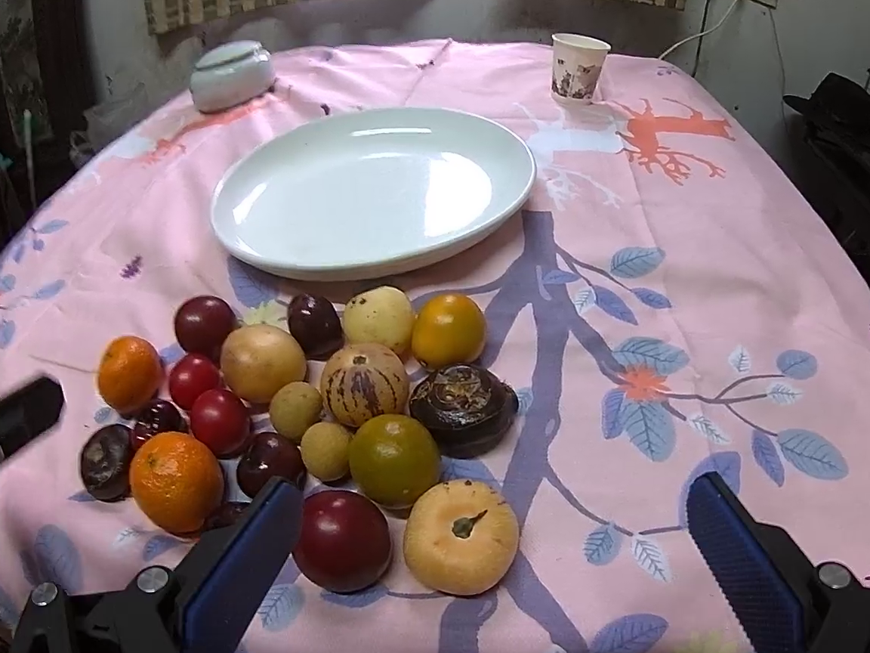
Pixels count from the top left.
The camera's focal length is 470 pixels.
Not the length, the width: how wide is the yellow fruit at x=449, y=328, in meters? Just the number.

0.038

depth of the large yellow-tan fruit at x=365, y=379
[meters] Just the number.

0.199

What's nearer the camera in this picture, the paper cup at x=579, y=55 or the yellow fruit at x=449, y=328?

yellow fruit

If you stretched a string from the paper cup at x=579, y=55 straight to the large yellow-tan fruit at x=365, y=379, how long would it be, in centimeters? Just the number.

47.3

